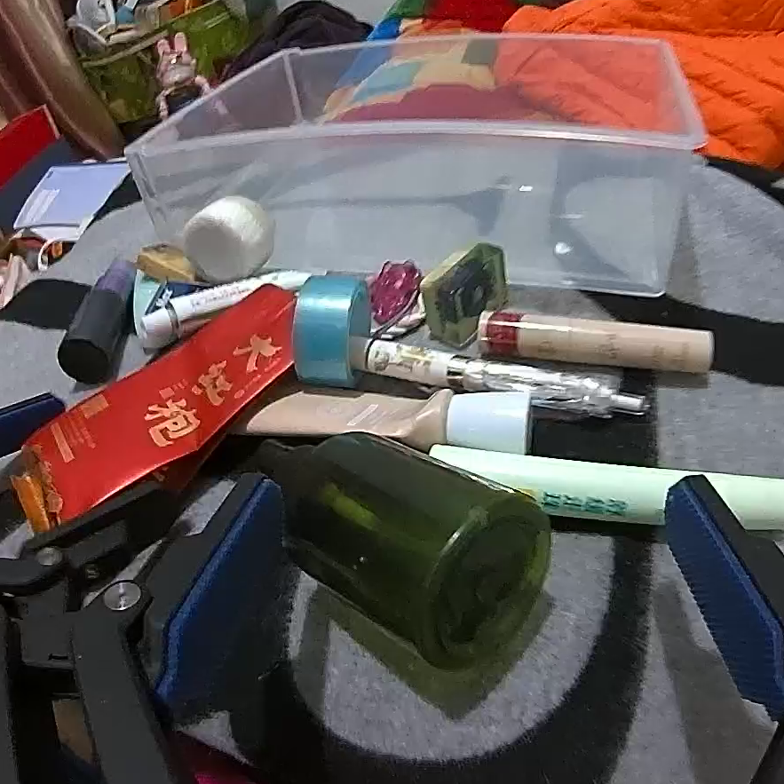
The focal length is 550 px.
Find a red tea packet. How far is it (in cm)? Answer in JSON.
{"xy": [162, 408], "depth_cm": 16.7}
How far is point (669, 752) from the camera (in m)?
0.097
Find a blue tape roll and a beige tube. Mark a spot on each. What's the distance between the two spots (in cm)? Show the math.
Blue tape roll: pixel (331, 328), depth ≈ 17.3 cm
Beige tube: pixel (597, 342), depth ≈ 18.7 cm
Gap across the image ≈ 8.9 cm
Depth gap = 18.7 - 17.3 = 1.4 cm
Total distance = √(gap across the image² + depth gap²) = √(8.9² + 1.4²) = 9.0 cm
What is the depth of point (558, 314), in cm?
21.6
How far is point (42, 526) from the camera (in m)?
0.130
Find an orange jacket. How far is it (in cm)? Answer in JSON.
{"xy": [731, 71], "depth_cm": 45.8}
